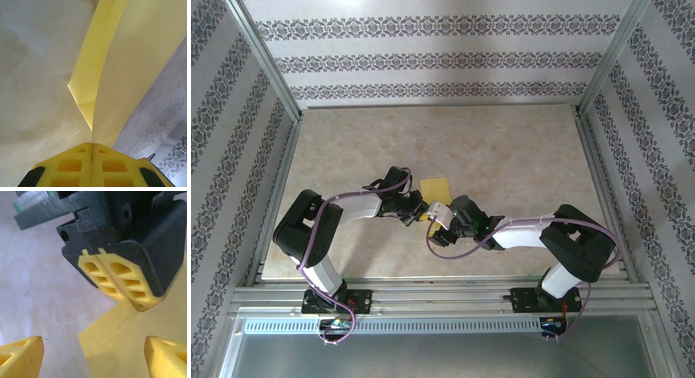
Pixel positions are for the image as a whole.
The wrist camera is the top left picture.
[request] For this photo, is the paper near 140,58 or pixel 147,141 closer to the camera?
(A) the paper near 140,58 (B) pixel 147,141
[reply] A
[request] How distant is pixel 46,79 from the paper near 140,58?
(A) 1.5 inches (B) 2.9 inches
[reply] B
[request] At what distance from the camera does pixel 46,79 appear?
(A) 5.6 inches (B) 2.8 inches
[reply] B
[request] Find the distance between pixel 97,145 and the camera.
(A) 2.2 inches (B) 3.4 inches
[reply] B
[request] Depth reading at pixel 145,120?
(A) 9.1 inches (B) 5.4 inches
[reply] A
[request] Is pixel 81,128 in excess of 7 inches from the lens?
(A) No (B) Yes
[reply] A
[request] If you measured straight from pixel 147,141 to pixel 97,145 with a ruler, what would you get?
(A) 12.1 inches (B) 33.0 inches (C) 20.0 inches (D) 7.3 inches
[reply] A
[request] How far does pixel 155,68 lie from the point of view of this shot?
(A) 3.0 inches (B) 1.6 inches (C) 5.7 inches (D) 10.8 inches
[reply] C
